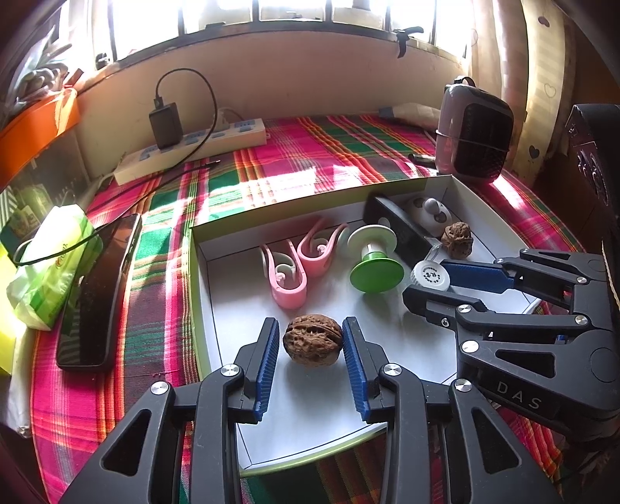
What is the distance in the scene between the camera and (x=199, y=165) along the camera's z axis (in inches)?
11.20

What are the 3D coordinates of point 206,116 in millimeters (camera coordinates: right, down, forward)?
(-194, -276, 356)

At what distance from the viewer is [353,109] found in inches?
17.19

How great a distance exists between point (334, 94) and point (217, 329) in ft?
1.589

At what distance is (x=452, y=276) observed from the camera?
0.482ft

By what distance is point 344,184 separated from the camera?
0.241 meters

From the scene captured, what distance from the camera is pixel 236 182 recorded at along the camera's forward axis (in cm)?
24.4

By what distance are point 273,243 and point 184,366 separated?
10.7 centimetres

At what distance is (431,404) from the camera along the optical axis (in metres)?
0.062

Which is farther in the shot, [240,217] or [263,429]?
[240,217]

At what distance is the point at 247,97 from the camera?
36.1 centimetres

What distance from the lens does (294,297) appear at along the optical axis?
135mm

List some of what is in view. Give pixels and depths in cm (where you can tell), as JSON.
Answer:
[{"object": "phone", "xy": [100, 290]}, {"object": "small white-capped bottle", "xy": [429, 274], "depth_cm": 13.9}, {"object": "brown walnut", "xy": [312, 339], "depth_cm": 10.8}, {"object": "tissue pack", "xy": [49, 264]}]

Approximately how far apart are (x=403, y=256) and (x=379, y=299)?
0.041 meters

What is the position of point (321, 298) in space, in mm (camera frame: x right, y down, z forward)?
(7, 22, 150)

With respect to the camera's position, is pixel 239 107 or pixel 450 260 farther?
pixel 239 107

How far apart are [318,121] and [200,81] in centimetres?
24.1

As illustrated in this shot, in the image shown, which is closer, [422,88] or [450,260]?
[450,260]
